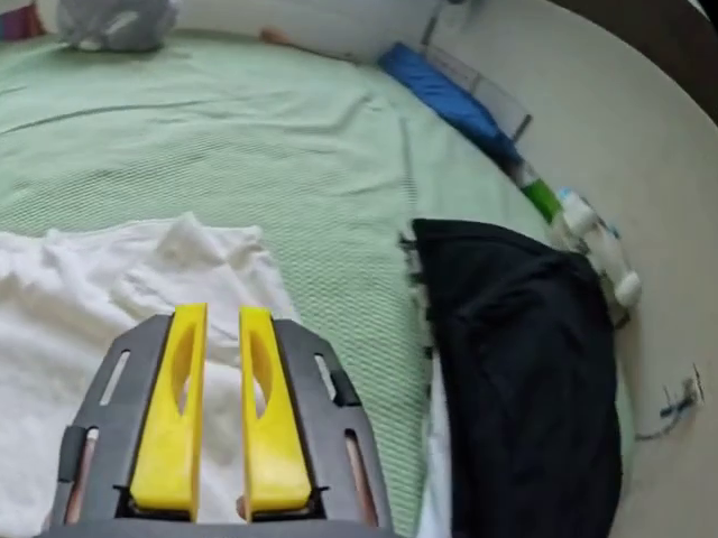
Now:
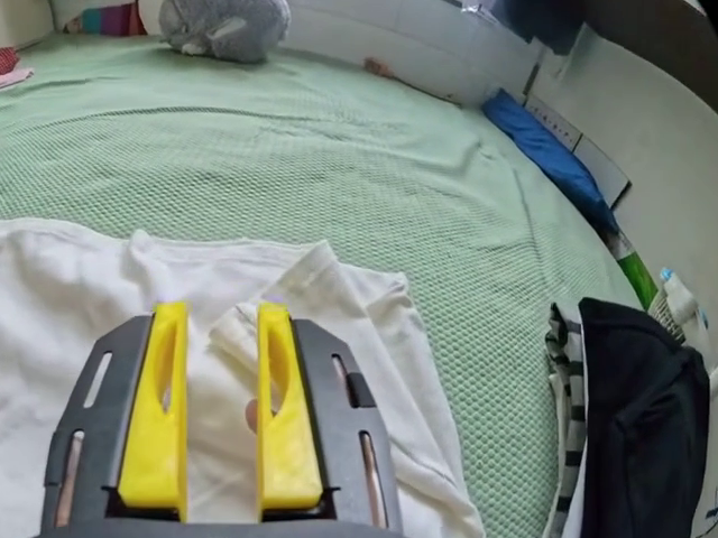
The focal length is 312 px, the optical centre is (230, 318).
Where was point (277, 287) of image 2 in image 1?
[155, 254]
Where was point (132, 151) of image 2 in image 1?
[40, 162]
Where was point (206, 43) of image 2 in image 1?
[102, 38]
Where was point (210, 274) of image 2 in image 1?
[106, 253]
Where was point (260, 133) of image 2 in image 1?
[149, 126]
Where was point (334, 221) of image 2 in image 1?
[208, 193]
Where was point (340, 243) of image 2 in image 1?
[210, 211]
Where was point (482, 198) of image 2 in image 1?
[357, 150]
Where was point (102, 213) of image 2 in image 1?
[22, 220]
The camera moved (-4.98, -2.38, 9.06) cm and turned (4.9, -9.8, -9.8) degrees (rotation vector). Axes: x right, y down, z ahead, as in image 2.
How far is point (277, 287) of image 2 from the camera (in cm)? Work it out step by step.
Same point in image 1: (155, 254)
Lens distortion: small
With the camera's turn undone = (155, 254) rotated by (-4.9, 9.8, 9.8) degrees = (219, 276)
Disparity in x = 219 - 277 = -58 px
Pixels from centre = 219 - 230 = -11 px
Depth = (focal length * move right - pixels from centre * move ahead) / disparity = (312 * (-4.98) - (-11) * 9.06) / (-58) = (-1553.76 - (-99.66)) / (-58) = -1454.1 / (-58) = 25.1 cm
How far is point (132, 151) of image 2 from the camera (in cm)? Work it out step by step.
Same point in image 1: (40, 162)
Lens distortion: too large to triangulate
Estimated depth ≈ 38.7 cm
